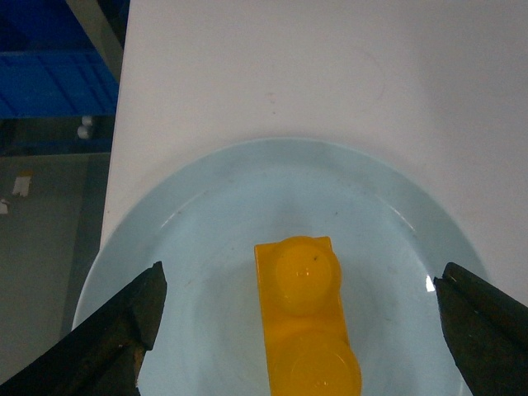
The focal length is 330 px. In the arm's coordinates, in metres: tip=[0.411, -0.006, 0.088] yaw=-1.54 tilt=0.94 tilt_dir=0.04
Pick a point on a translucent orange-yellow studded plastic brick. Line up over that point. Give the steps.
Translucent orange-yellow studded plastic brick: at (307, 322)
Going straight down, the gripper lands at: (297, 284)
Gap right in the picture ≈ 0.004 m
Gap up in the picture ≈ -0.011 m
Picture right, in the arm's axes = (cos(yaw), sin(yaw)) = (cos(-1.54), sin(-1.54)) = (0.031, -1.000)
Picture up, in the arm's axes = (-sin(yaw), cos(yaw)) = (1.000, 0.031)
Move = gap right × picture right + gap up × picture up = 0.004 × (0.031, -1.000) + (-0.011) × (1.000, 0.031) = (-0.011, -0.004) m
New position = tip + move = (0.411, -0.006) + (-0.011, -0.004) = (0.400, -0.010) m
Distance to move = √((-0.011)² + (-0.004)²) = 0.012 m
Lined up before the move (within 0.02 m)? 0.012 < 0.02, so yes
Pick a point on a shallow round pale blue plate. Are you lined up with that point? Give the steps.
Shallow round pale blue plate: at (198, 239)
Going straight down, the gripper lands at: (297, 284)
Gap right in the picture ≈ -0.045 m
Gap up in the picture ≈ 0.032 m
Picture right, in the arm's axes = (cos(yaw), sin(yaw)) = (cos(-1.54), sin(-1.54)) = (0.031, -1.000)
Picture up, in the arm's axes = (-sin(yaw), cos(yaw)) = (1.000, 0.031)
Move = gap right × picture right + gap up × picture up = -0.045 × (0.031, -1.000) + 0.032 × (1.000, 0.031) = (0.031, 0.046) m
New position = tip + move = (0.411, -0.006) + (0.031, 0.046) = (0.442, 0.040) m
Distance to move = √(0.031² + 0.046²) = 0.055 m
Lined up (within 0.02 m)? 0.055 ≥ 0.02, so no
